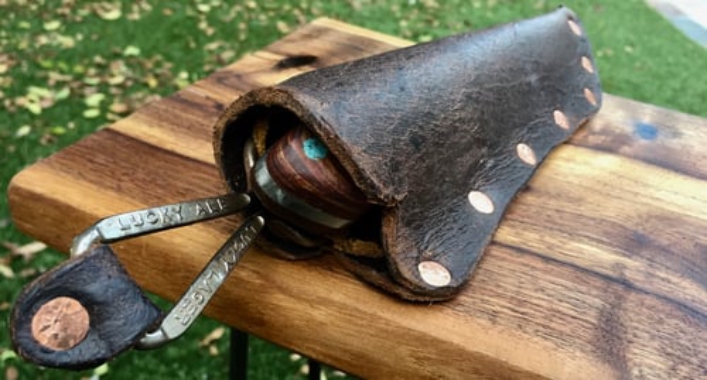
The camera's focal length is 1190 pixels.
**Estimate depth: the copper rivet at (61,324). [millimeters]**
266mm

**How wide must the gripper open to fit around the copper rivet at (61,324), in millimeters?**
13mm

